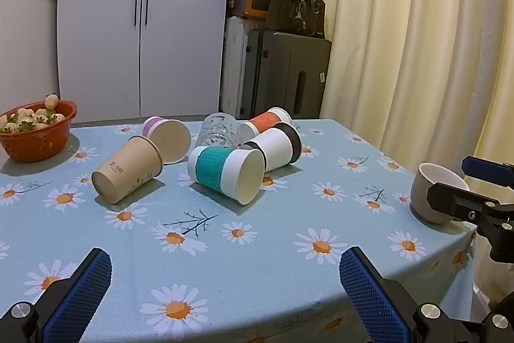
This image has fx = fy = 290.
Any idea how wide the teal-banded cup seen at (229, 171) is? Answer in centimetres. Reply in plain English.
A grasp on the teal-banded cup seen at (229, 171) requires a jaw opening of about 6.1 centimetres.

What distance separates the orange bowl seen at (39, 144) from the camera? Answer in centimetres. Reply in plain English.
The distance from the camera to the orange bowl seen at (39, 144) is 41.3 centimetres.

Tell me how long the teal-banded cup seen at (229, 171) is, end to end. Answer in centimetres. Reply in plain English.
The physical length of the teal-banded cup seen at (229, 171) comes to roughly 10.6 centimetres.

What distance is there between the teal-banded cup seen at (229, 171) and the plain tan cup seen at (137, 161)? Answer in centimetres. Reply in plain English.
The distance of the teal-banded cup seen at (229, 171) from the plain tan cup seen at (137, 161) is about 12.4 centimetres.

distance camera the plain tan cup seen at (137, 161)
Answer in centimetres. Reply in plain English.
The plain tan cup seen at (137, 161) lies at roughly 36.9 centimetres from the camera.

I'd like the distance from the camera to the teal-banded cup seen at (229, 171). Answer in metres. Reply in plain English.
From the lens, the teal-banded cup seen at (229, 171) is about 0.360 metres away.

